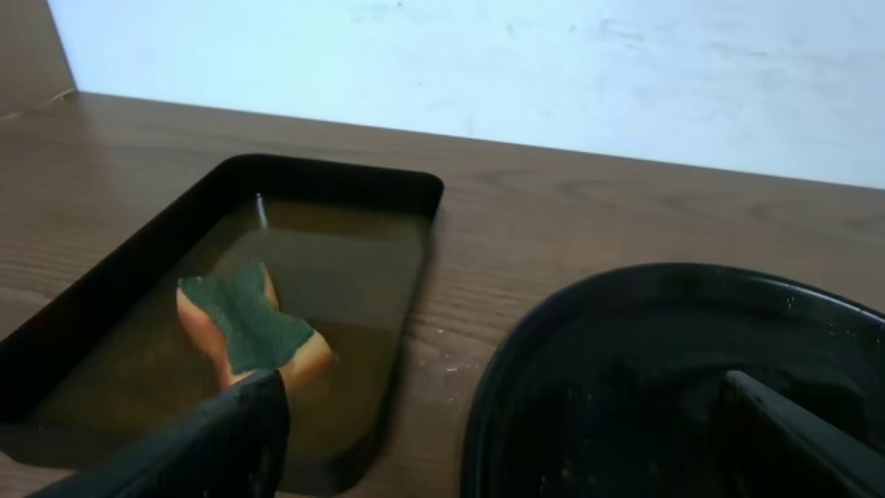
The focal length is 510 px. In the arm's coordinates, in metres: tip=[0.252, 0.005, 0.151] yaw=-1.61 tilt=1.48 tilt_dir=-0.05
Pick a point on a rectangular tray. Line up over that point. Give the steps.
Rectangular tray: at (104, 371)
Going straight down, the gripper lands: below the image
Error right in the image ≈ -0.202 m
Error up in the image ≈ 0.127 m
Image right, in the arm's axes = (cos(yaw), sin(yaw)) = (cos(-1.61), sin(-1.61)) = (-0.039, -0.999)
Image up, in the arm's axes = (-sin(yaw), cos(yaw)) = (0.999, -0.039)
Move = error right × image right + error up × image up = -0.202 × (-0.039, -0.999) + 0.127 × (0.999, -0.039) = (0.135, 0.197) m
Target = tip + move = (0.252, 0.005) + (0.135, 0.197) = (0.387, 0.202) m
Distance to move = √(0.135² + 0.197²) = 0.239 m
Lined up to begin with (within 0.02 m)? 0.239 ≥ 0.02, so no
